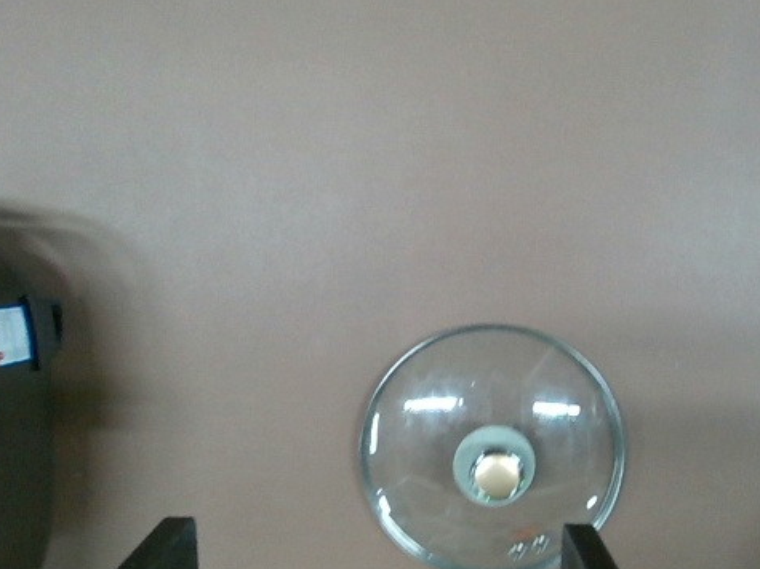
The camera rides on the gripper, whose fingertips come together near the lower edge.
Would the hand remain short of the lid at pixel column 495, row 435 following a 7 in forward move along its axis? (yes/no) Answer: yes
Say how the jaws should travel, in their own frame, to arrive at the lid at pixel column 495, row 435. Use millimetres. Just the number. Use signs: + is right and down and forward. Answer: [74, 65, 361]
